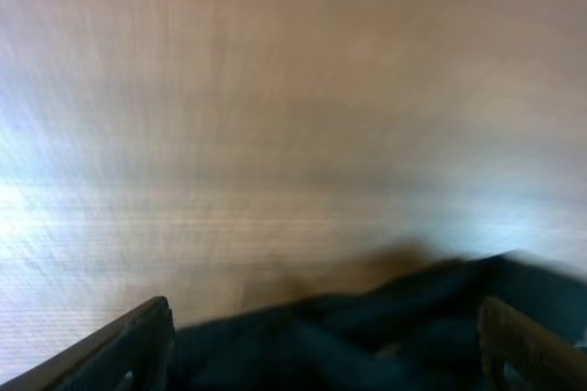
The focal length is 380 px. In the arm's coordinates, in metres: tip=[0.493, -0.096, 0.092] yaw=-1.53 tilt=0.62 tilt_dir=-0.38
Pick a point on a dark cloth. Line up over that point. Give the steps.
Dark cloth: pixel (385, 339)
Spot straight below the gripper: (269, 269)
Gap right in the picture ≈ 0.064 m
Gap up in the picture ≈ -0.040 m
Picture right, in the arm's axes = (cos(yaw), sin(yaw)) = (cos(-1.53), sin(-1.53)) = (0.041, -0.999)
Picture up, in the arm's axes = (-sin(yaw), cos(yaw)) = (0.999, 0.041)
Move = gap right × picture right + gap up × picture up = 0.064 × (0.041, -0.999) + (-0.040) × (0.999, 0.041) = (-0.037, -0.066) m
New position = tip + move = (0.493, -0.096) + (-0.037, -0.066) = (0.456, -0.162) m
Distance to move = √((-0.037)² + (-0.066)²) = 0.076 m
Lined up before the move (within 0.02 m)? 0.076 ≥ 0.02, so no
